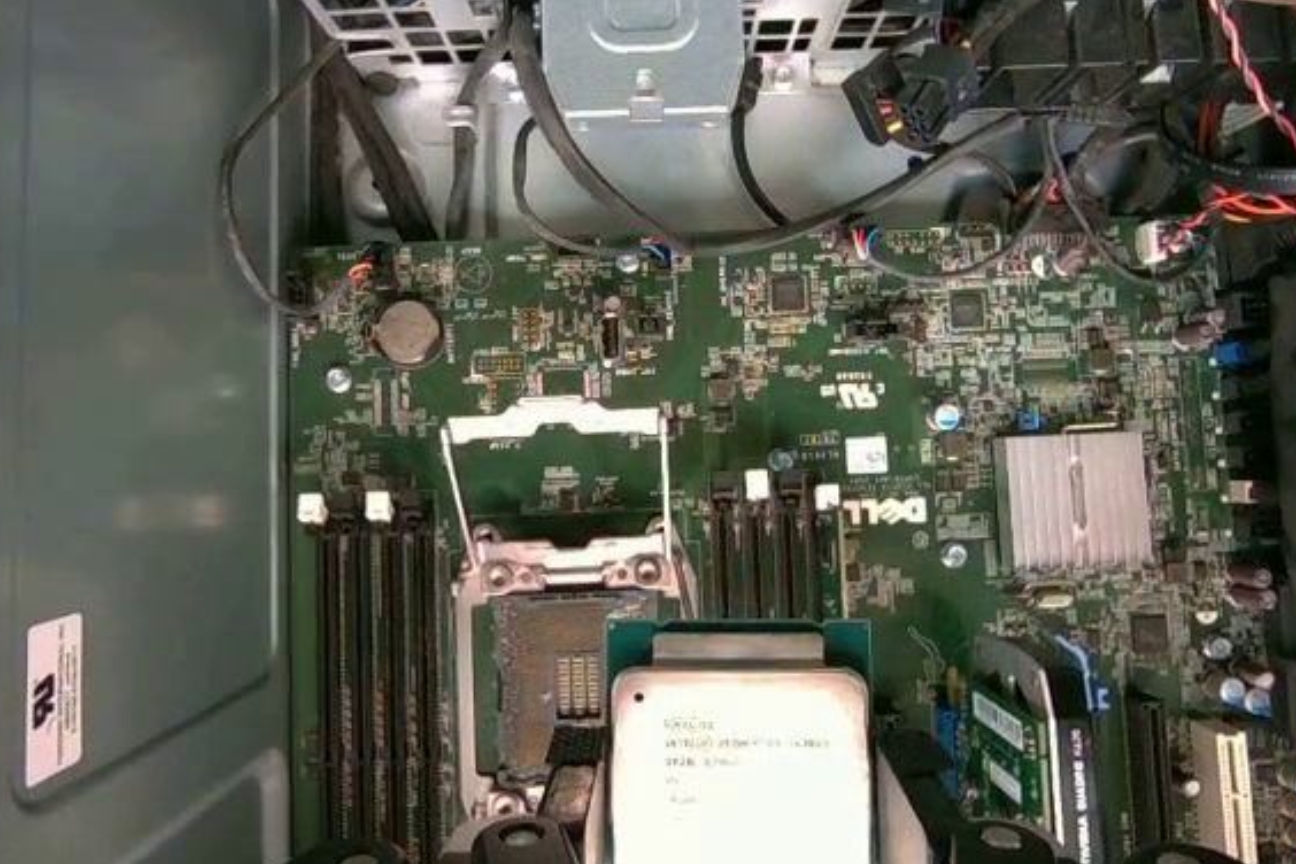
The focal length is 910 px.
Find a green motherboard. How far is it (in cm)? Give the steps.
Pixel: (830, 435)
Endpoints: (292, 550), (1232, 550)
Span in pixels = 1232 - 292 = 940 px
Physical span ~ 30.1 cm
Depth = focal length * physical span / span in pixels = 910 * 30.1 / 940 = 29.1 cm
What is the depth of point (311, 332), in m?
0.295
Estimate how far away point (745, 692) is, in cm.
15.1
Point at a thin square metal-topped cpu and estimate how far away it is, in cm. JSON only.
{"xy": [738, 773], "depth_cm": 15.0}
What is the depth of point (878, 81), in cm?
26.2
